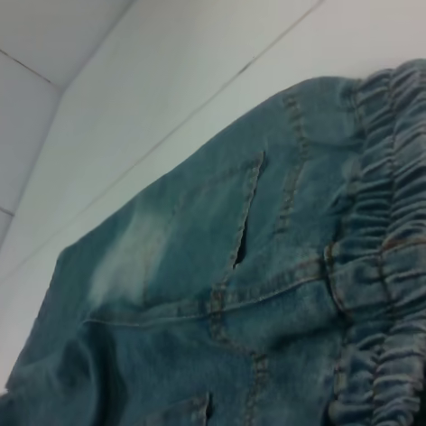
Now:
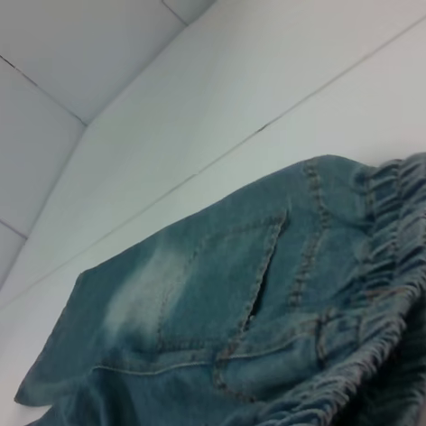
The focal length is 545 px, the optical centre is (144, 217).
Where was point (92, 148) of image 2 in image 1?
[71, 115]
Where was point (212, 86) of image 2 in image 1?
[185, 31]
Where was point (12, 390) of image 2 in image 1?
[5, 376]
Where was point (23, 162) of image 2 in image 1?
[1, 137]
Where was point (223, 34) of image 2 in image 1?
out of view
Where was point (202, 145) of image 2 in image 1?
[178, 96]
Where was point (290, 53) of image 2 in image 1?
out of view
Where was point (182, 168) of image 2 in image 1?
[159, 123]
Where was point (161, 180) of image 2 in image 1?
[138, 138]
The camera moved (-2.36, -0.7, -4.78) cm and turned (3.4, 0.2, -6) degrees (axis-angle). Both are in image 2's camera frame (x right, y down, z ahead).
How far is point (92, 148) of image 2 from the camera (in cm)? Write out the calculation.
Same point in image 1: (71, 115)
Lens distortion: small
With the camera's turn undone = (71, 115) rotated by (-3.4, -0.2, 6) degrees = (79, 141)
Disparity in x = 79 - 92 = -13 px
Pixels from centre = 79 - 144 = -65 px
Depth = (focal length * move right - pixels from centre * move ahead) / disparity = (545 * (-2.36) - (-65) * (-4.78)) / (-13) = (-1286.2 - 310.7) / (-13) = -1596.9 / (-13) = 122.8 cm
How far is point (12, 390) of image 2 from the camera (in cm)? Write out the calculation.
Same point in image 1: (5, 376)
Lens distortion: small
With the camera's turn undone = (5, 376) rotated by (-3.4, -0.2, 6) degrees = (-18, 396)
Disparity in x = -18 - 12 = -30 px
Pixels from centre = -18 - 144 = -162 px
Depth = (focal length * move right - pixels from centre * move ahead) / disparity = (545 * (-2.36) - (-162) * (-4.78)) / (-30) = (-1286.2 - 774.36) / (-30) = -2060.56 / (-30) = 68.7 cm
